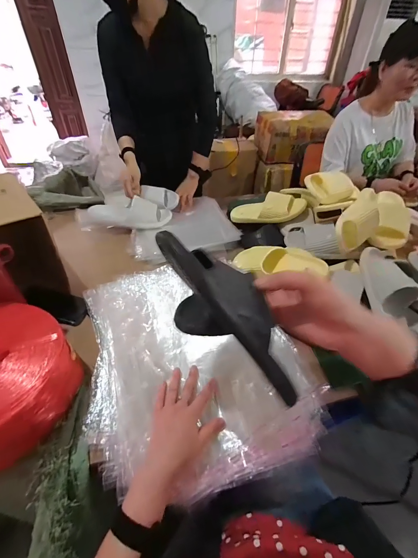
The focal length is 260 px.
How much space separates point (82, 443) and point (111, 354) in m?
0.149

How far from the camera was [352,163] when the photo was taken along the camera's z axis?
1.394m

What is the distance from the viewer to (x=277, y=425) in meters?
0.418

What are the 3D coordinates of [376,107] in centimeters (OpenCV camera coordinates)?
(85.2, -87.3, 130.9)

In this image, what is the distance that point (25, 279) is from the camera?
0.634m

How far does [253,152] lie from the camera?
2.618 meters

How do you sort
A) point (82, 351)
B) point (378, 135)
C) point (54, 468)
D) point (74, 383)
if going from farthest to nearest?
point (378, 135) > point (82, 351) > point (74, 383) > point (54, 468)

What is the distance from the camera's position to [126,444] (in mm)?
408

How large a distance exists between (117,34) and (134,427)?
3.976ft

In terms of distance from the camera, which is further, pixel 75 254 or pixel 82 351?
pixel 75 254

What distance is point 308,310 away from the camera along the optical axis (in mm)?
267

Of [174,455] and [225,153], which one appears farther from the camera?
[225,153]

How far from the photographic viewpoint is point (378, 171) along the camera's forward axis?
1441 mm

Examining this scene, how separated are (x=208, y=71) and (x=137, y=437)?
1.195 meters

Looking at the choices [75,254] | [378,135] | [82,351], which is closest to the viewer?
[82,351]

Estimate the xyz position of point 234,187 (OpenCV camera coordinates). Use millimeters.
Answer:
(249, -909, 2558)

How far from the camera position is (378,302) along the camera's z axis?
1.908ft

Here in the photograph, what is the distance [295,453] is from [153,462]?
0.222 meters

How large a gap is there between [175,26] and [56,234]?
842 mm

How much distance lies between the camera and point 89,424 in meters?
0.447

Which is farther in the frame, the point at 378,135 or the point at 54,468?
the point at 378,135

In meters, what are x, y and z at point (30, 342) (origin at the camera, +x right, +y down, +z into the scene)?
(-0.310, 0.111, 0.446)

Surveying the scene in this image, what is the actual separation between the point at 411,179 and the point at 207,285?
1510 mm
